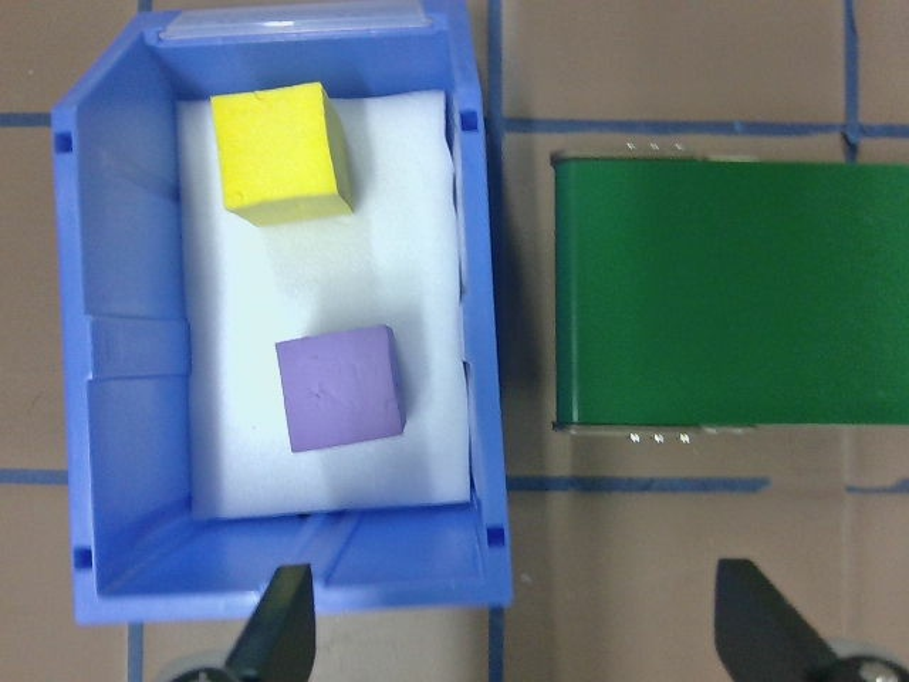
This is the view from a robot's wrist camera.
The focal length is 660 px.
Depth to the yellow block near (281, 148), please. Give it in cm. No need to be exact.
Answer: I'd say 36 cm.
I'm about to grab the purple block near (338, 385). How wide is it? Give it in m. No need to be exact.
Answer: 0.06 m
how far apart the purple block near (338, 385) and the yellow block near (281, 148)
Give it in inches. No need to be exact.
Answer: About 5 in.
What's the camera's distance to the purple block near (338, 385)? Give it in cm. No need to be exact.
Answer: About 37 cm.
